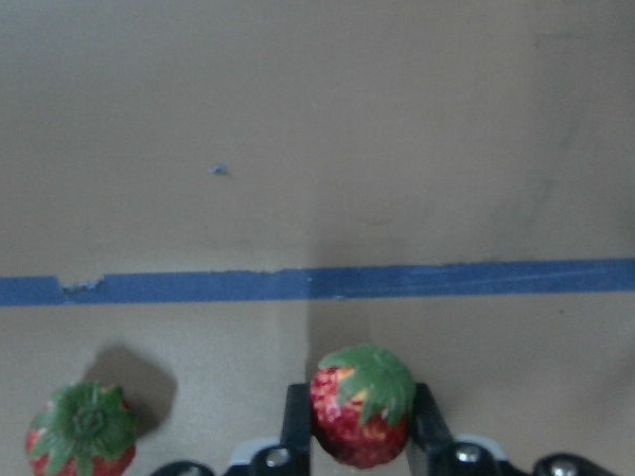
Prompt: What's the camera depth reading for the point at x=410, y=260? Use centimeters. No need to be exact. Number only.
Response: 15

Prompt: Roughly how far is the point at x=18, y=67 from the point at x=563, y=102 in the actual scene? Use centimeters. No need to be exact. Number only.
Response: 17

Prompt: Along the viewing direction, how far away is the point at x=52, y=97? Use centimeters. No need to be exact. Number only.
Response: 16

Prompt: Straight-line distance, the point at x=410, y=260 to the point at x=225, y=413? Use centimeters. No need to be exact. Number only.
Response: 8

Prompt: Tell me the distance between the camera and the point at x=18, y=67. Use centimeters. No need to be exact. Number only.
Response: 16

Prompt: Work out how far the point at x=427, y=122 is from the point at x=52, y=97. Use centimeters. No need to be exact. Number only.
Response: 12

